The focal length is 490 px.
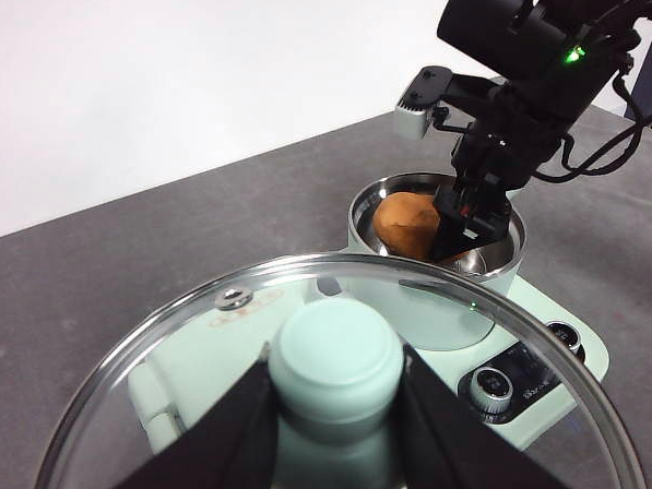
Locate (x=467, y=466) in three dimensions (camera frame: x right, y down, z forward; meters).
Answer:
(0.021, 0.033, 0.072)

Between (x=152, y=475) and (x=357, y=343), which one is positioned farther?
(x=357, y=343)

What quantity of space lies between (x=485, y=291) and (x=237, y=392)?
4.50 inches

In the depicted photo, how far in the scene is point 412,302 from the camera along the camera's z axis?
0.398 metres

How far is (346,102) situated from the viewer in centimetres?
85.2

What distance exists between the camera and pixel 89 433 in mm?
151

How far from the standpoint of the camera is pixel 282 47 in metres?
0.731

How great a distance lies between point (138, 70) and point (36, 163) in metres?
0.171

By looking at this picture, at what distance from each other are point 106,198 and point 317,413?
2.242ft

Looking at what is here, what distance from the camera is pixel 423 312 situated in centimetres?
40.0

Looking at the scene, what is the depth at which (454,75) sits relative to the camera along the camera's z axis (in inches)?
15.03

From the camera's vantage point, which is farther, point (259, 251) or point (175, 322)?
point (259, 251)

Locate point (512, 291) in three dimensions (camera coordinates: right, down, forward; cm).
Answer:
(18.7, 4.8, 49.3)

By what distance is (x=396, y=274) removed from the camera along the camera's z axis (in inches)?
7.86

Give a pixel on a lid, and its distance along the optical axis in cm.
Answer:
(329, 366), 10.5 cm

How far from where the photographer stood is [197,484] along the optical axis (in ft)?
0.232

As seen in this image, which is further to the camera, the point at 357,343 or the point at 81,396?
the point at 81,396

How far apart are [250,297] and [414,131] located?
236 millimetres
